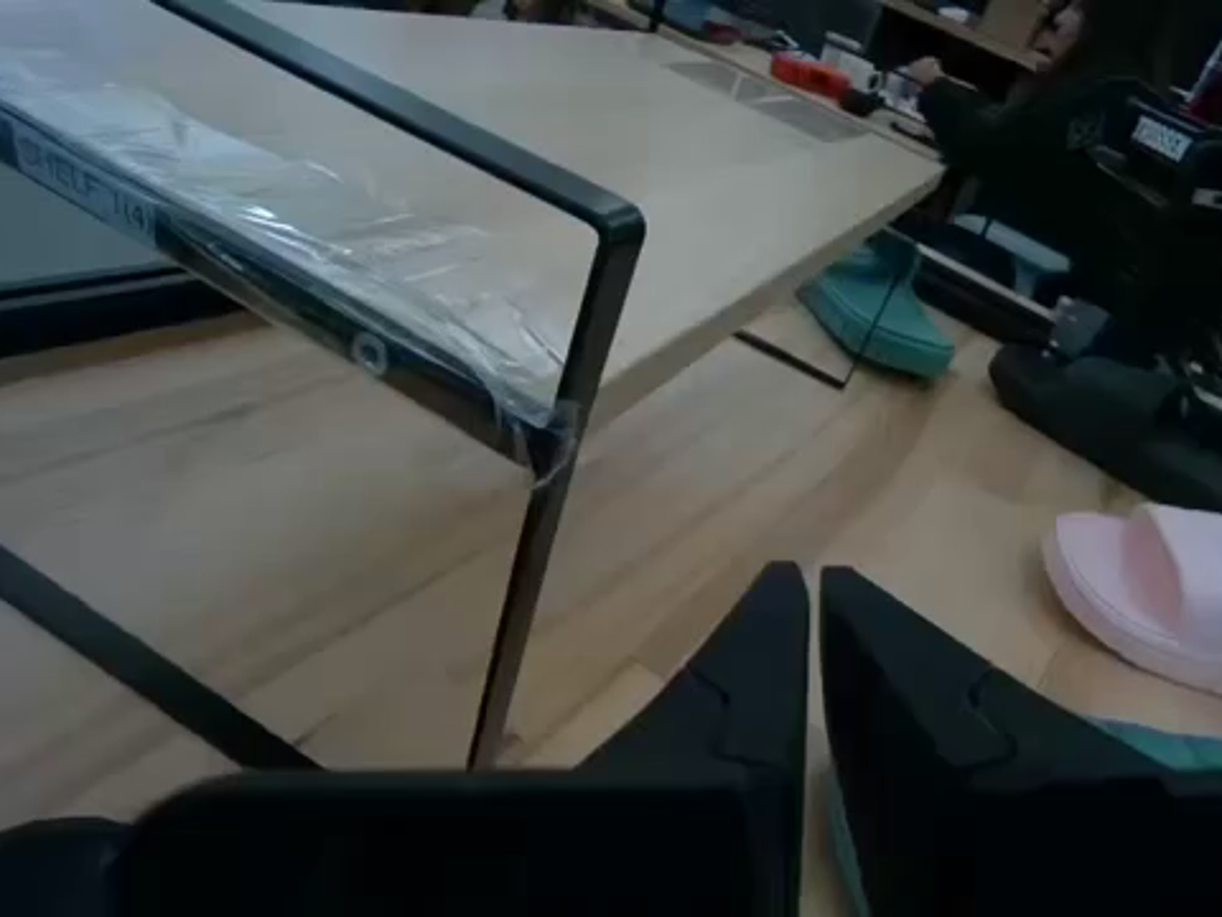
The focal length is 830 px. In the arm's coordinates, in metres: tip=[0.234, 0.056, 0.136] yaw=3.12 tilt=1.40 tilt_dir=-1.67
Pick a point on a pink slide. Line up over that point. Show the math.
Pink slide: pixel (1202, 589)
Going straight down, the gripper lands: below the image
Error right in the image ≈ 0.253 m
Error up in the image ≈ 0.213 m
Image right, in the arm's axes = (cos(yaw), sin(yaw)) = (cos(3.12), sin(3.12)) = (-1.000, 0.022)
Image up, in the arm's axes = (-sin(yaw), cos(yaw)) = (-0.022, -1.000)
Move = error right * image right + error up * image up = 0.253 * (-1.000, 0.022) + 0.213 * (-0.022, -1.000) = (-0.258, -0.207) m
New position = tip + move = (0.234, 0.056) + (-0.258, -0.207) = (-0.024, -0.151) m
Distance to move = sqrt((-0.258)^2 + (-0.207)^2) = 0.331 m
Lined up before moving (within 0.02 m)? 0.331 >= 0.02, so no
